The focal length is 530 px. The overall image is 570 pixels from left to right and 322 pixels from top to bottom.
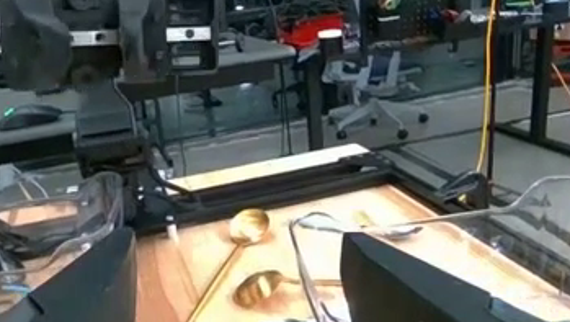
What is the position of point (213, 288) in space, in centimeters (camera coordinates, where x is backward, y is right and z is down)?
(-54.4, -7.6, 13.2)

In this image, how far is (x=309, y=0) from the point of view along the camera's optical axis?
109.72 inches

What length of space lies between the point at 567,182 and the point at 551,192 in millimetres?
16

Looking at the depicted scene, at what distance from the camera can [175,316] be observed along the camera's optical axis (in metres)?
0.503

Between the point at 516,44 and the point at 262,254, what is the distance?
3.947 meters

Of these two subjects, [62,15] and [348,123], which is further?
[348,123]

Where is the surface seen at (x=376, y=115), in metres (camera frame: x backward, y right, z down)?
(-3.704, 0.598, -0.309)

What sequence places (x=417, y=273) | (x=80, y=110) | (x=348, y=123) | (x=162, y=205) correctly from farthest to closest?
(x=348, y=123) > (x=162, y=205) > (x=80, y=110) > (x=417, y=273)

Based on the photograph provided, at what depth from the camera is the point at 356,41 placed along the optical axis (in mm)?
2413

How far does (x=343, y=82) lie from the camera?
368.3 centimetres

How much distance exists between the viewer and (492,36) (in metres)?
2.592

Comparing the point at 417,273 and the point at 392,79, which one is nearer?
the point at 417,273

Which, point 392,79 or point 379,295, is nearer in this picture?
point 379,295

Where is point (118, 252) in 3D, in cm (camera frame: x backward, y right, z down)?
(-8.7, -2.9, 1.6)

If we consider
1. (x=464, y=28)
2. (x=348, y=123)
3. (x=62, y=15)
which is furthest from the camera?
(x=348, y=123)

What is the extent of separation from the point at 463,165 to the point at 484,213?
8.594ft

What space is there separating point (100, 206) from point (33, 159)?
0.424m

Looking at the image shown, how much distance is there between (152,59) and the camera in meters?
0.335

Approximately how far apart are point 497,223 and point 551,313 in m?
0.136

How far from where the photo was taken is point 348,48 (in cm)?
245.3

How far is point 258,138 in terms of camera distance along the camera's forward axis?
359.7cm

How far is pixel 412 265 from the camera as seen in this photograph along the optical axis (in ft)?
0.300

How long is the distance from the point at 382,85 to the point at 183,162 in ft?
4.733
